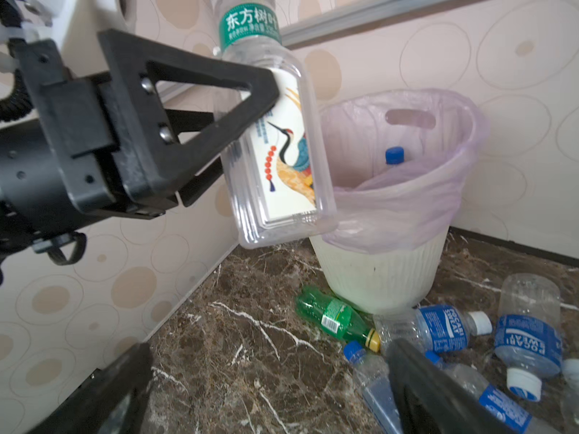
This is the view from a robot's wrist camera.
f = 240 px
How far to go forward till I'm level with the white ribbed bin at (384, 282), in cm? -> 23.4 centimetres.
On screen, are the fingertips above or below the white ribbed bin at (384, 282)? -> Below.
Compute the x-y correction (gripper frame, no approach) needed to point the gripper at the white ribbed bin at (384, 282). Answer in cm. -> 18.4 centimetres to the right, 17.5 centimetres down.
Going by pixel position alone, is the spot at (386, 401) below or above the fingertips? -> Below.
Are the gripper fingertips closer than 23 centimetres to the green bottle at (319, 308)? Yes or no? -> No.
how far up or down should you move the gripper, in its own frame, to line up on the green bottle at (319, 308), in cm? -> 25.9 centimetres down.
